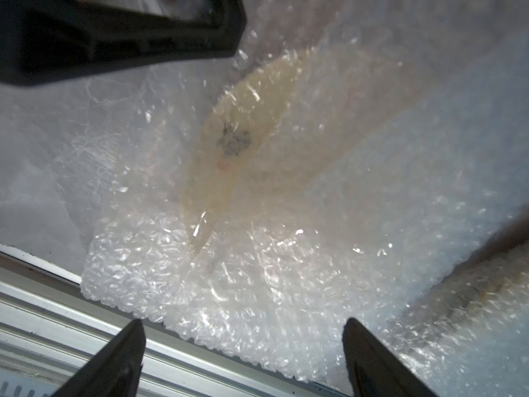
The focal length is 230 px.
**Question:** Distance from the end of the fingers to the close bubble wrap located at x=324, y=164, please. Tell me briefly.
**Answer:** 10.0cm in a straight line.

